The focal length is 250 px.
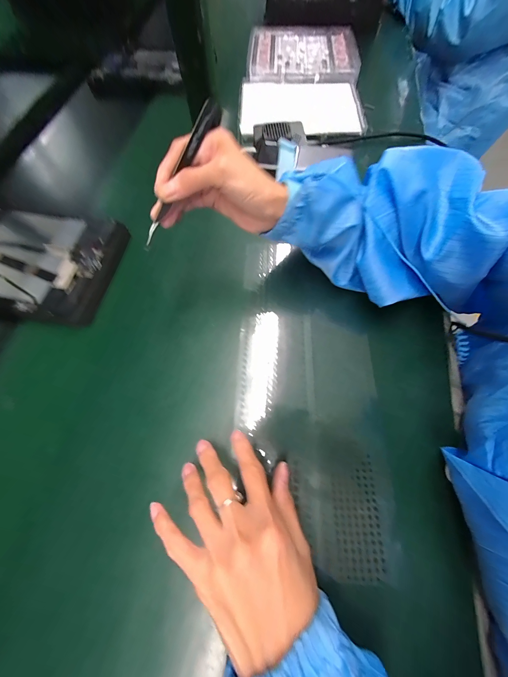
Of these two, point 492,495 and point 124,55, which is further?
point 124,55

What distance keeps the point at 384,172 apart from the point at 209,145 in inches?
6.06

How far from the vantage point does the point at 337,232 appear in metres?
0.231

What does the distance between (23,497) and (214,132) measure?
19.42 inches

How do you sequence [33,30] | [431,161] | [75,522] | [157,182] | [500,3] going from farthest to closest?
[33,30] > [500,3] > [75,522] > [431,161] > [157,182]

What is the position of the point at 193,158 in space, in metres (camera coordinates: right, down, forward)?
(-0.051, -0.151, 0.207)

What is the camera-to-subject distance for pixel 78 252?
1.028 feet

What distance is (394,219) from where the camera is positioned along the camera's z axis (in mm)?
234

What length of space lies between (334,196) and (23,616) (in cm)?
54.2

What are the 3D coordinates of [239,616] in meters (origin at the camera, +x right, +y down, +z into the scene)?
(-0.008, 0.152, 0.135)

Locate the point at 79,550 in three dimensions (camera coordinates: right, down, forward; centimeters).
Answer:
(-25.2, 30.5, 35.6)

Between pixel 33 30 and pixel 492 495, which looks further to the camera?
pixel 33 30

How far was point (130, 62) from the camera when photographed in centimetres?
49.4

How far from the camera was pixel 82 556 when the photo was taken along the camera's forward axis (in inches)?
14.01

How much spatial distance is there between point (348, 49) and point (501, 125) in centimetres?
41.0

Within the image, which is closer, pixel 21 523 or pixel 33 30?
pixel 21 523

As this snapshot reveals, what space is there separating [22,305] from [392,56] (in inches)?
36.53

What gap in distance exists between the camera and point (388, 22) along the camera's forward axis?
56.1cm

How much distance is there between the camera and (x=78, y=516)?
376 millimetres

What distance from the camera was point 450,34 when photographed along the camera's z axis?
0.478m

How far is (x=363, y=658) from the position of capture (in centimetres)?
14.5

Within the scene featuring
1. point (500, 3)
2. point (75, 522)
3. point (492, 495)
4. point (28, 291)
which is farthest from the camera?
point (500, 3)

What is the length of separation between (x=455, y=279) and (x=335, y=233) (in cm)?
11.7
